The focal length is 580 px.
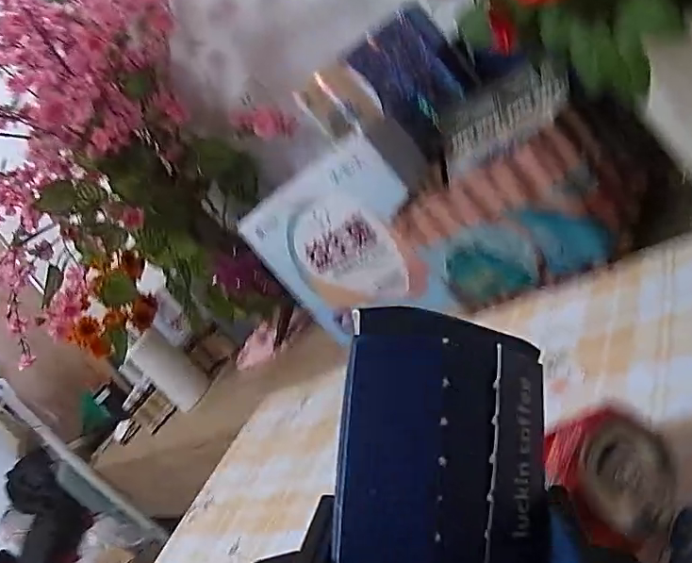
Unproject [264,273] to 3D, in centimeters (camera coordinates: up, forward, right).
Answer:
(1.6, 111.0, -15.6)

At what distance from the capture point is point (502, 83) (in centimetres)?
62.6

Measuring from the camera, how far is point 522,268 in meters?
0.53

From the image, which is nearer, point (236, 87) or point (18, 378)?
point (236, 87)

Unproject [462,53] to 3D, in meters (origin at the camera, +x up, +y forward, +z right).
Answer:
(0.292, 0.688, 0.136)

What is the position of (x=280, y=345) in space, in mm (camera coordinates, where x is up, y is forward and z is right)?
(-119, 1094, -125)

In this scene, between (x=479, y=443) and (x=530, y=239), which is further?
(x=530, y=239)

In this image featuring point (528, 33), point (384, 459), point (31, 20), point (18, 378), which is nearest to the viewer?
point (384, 459)

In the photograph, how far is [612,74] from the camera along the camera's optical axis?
1.065ft

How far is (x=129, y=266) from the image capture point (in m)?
1.18

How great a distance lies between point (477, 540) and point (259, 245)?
28.97 inches

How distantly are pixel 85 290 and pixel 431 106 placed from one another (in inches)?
22.37

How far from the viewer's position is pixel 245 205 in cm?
116.4

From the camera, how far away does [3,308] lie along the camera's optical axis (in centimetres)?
186.7

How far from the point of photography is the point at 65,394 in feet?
6.16

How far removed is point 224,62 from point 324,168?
1.604 feet

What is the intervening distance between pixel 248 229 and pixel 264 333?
427 mm

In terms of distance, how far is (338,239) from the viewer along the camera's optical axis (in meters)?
0.73

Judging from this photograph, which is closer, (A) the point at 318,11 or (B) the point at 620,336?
(B) the point at 620,336

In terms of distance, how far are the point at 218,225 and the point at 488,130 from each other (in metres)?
0.65

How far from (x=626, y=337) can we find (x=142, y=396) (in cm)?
125.1

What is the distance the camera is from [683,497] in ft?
0.76

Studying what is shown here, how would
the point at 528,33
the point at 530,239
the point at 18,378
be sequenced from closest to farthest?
the point at 528,33 < the point at 530,239 < the point at 18,378
